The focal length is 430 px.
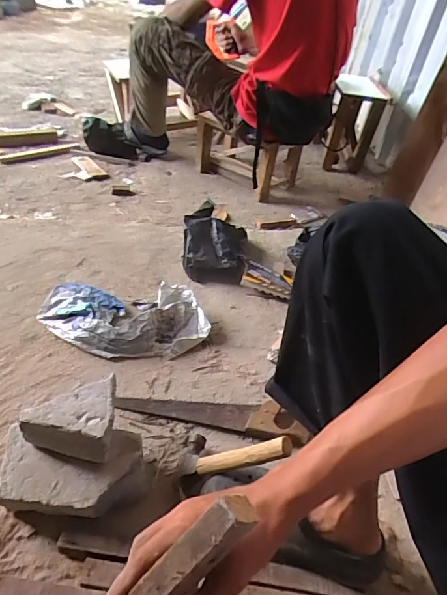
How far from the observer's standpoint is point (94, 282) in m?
1.047

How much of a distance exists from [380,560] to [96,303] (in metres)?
0.706

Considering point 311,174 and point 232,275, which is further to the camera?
point 311,174

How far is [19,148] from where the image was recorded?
1.584 meters

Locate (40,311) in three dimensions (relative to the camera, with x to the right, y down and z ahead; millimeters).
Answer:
(-402, 31, 942)

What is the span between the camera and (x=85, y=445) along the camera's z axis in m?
0.616

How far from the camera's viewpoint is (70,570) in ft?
1.960

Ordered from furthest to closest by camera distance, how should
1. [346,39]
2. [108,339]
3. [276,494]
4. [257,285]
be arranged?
[346,39] > [257,285] > [108,339] > [276,494]

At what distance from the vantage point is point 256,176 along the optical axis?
4.880 ft

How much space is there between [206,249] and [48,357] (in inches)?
17.56

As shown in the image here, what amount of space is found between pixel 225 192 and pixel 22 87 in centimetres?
126.8

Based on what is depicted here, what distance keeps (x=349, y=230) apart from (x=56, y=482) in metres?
0.537

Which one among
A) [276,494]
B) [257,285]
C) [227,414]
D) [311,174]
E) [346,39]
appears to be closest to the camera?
[276,494]

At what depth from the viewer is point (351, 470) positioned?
34.1 centimetres

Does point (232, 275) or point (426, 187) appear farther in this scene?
point (426, 187)

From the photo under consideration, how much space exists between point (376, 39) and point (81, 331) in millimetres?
2113

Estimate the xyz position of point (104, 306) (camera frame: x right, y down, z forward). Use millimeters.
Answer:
(-266, 20, 958)

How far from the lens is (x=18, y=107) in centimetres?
187.8

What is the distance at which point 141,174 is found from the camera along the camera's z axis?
1566 mm

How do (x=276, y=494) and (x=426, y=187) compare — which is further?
(x=426, y=187)

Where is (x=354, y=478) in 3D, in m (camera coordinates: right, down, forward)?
(0.105, 0.145, 0.344)

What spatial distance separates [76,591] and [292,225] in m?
1.116

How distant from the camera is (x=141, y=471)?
0.682 m
